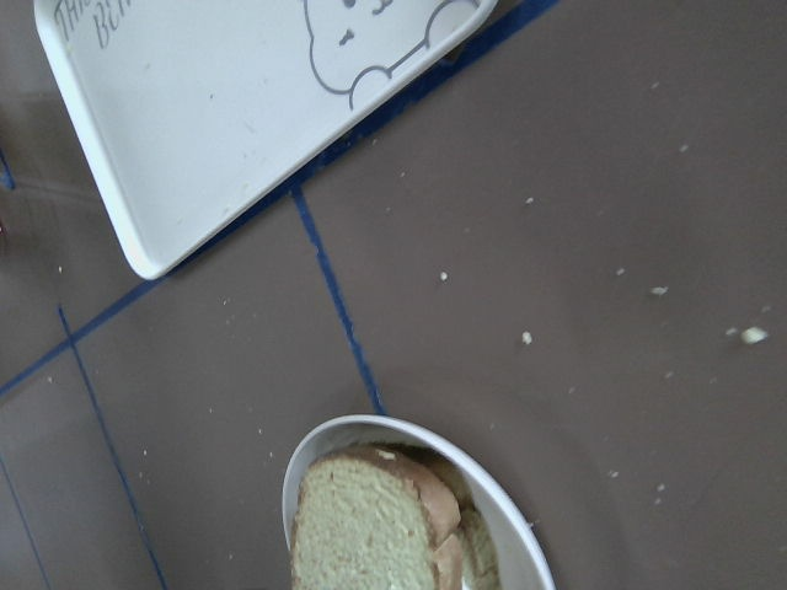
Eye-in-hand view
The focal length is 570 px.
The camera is 254 millimetres above the work surface.
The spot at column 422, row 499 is 44 millimetres above the work surface.
